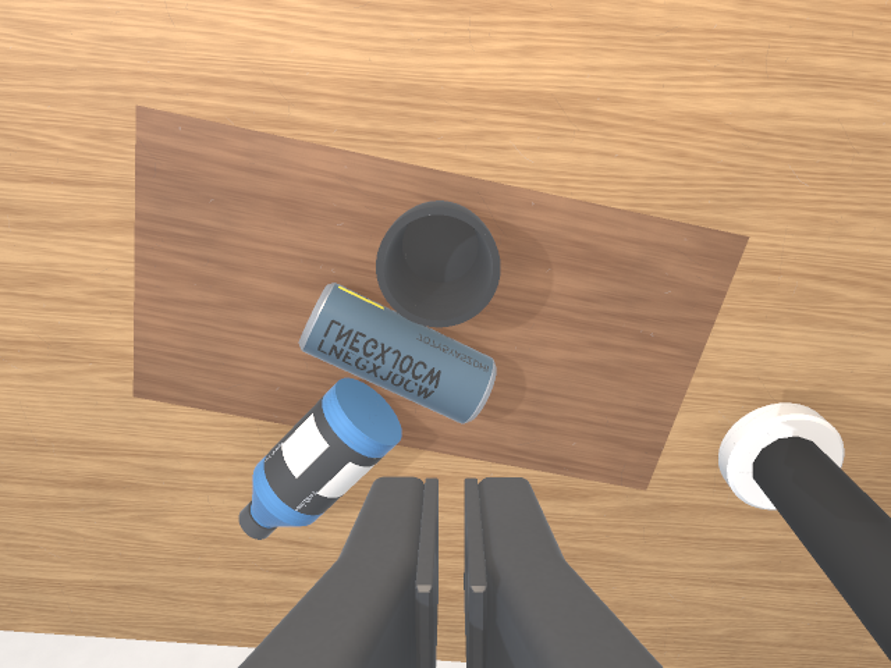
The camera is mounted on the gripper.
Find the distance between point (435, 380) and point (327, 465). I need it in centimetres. 9.8 centimetres
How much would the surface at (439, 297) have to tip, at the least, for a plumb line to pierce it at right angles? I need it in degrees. 81 degrees
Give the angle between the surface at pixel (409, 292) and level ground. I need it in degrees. 83 degrees
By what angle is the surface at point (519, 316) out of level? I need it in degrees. 0 degrees
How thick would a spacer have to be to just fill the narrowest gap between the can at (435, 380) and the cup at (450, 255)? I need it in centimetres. 1.7 centimetres
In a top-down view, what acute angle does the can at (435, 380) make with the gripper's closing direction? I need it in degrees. 27 degrees
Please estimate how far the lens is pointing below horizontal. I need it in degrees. 68 degrees
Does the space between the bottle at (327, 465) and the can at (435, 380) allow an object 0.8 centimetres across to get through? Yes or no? Yes
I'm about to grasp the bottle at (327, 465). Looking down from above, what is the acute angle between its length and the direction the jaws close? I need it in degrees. 47 degrees
